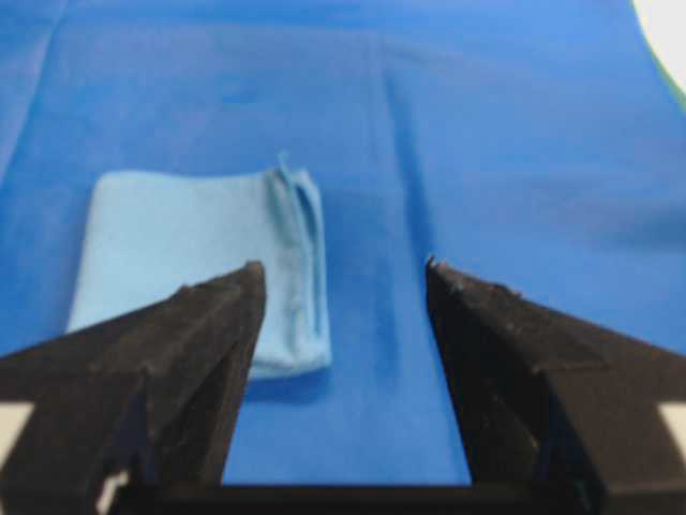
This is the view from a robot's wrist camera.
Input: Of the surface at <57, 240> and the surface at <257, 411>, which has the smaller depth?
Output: The surface at <257, 411>
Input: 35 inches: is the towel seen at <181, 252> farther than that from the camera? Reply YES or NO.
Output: NO
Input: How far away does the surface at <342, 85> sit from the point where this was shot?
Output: 21.2 inches
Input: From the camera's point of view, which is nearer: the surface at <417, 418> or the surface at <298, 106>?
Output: The surface at <417, 418>
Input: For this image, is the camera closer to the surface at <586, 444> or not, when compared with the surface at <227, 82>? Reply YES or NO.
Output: YES
